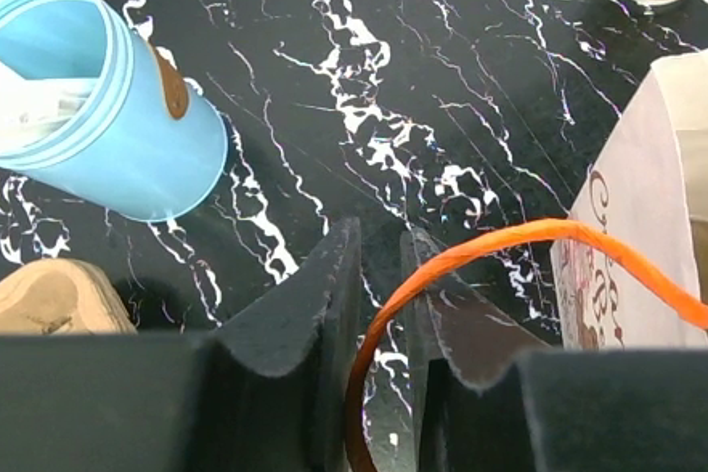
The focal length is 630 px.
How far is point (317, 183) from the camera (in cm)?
44.9
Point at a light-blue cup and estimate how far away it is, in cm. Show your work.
Position in the image: (142, 159)
Endpoints: (19, 172), (145, 42)
Size in the image = sqrt((145 - 19)**2 + (172 - 42)**2) = 181 px
Real size ~ 9.8 cm
Depth = focal length * real size / size in the image = 630 * 9.8 / 181 = 34.1 cm
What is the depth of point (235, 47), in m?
0.492
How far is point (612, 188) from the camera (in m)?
0.208
